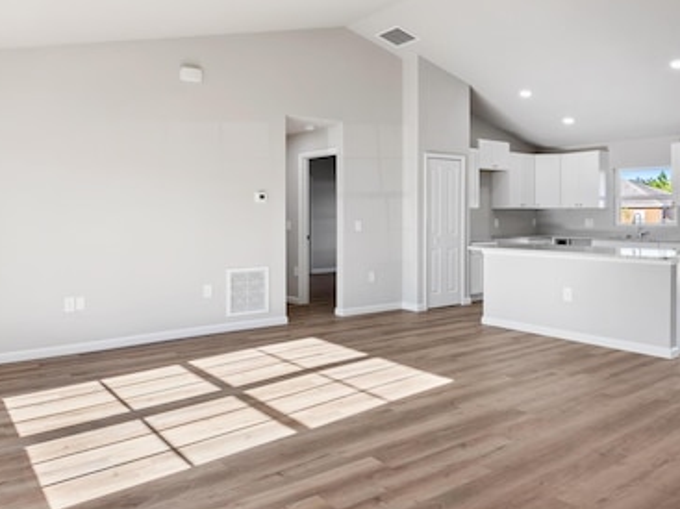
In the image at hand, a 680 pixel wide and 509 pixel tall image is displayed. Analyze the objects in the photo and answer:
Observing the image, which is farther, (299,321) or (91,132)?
(299,321)

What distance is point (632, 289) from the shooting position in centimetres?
545

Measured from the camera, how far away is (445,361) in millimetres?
4965

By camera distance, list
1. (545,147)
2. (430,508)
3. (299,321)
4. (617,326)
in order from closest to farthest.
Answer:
(430,508), (617,326), (299,321), (545,147)

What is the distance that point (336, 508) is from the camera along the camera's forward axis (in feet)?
8.26

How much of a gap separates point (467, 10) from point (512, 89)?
2.02m

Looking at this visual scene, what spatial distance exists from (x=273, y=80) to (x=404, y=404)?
3818mm

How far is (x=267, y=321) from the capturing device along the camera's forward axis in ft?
20.5

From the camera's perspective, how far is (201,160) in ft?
18.4

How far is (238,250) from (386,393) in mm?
2520

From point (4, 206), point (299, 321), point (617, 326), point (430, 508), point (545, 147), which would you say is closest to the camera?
point (430, 508)

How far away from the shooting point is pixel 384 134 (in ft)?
23.7

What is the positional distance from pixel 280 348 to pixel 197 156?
2062 mm

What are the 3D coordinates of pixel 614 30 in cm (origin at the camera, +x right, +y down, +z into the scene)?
(270, -224, 591)

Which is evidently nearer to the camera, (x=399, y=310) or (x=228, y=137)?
(x=228, y=137)

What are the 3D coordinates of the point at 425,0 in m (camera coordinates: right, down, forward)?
(0.87, -2.67, 6.01)

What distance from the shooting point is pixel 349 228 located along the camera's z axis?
696cm

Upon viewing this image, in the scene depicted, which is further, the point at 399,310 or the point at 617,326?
the point at 399,310

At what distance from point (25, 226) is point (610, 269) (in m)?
5.26

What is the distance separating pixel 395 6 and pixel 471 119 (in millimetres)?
3110

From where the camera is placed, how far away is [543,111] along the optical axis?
8.32 meters

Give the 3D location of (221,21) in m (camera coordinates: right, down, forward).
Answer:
(-1.10, -2.15, 5.09)

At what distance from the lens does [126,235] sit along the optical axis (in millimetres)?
5149
